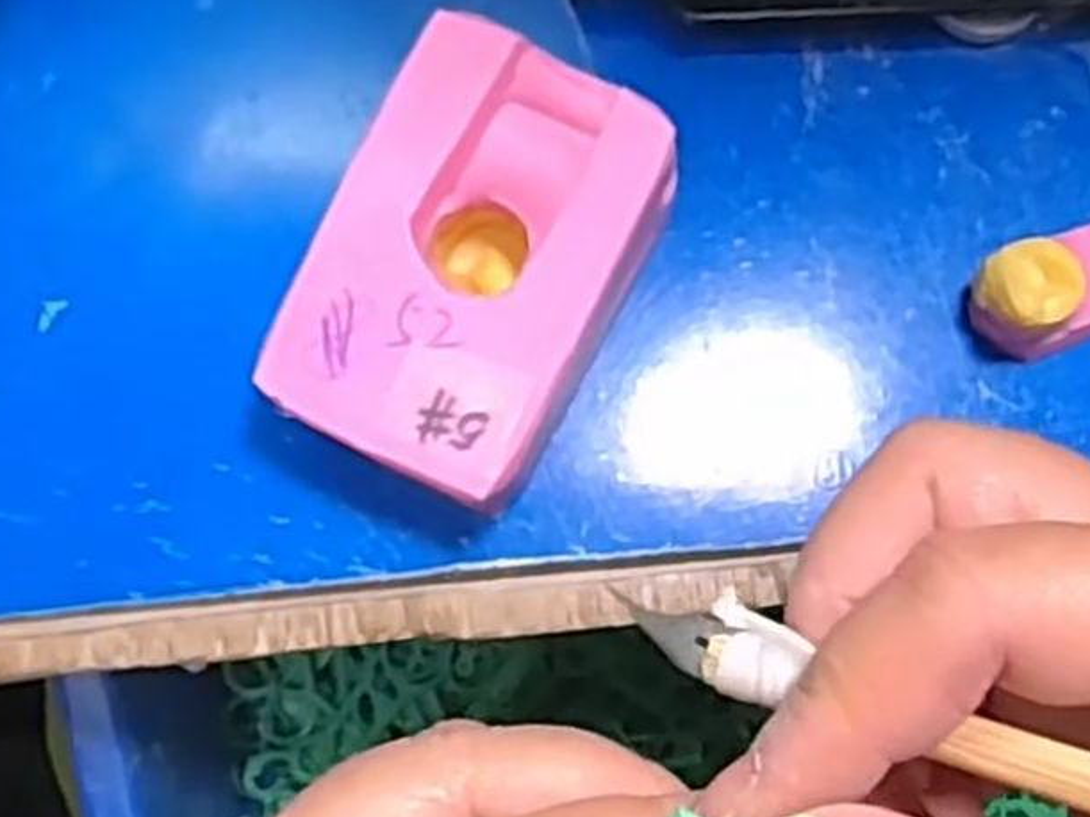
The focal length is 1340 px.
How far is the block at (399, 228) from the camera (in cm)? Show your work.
Opposite edges: (569, 66), (371, 460)
True size ≈ 7.6 cm
Size in pixels = √((569 - 371)² + (460 - 66)²) = 441 px
Distance = focal length × true size / size in pixels = 1340 × 7.6 / 441 = 23.1 cm
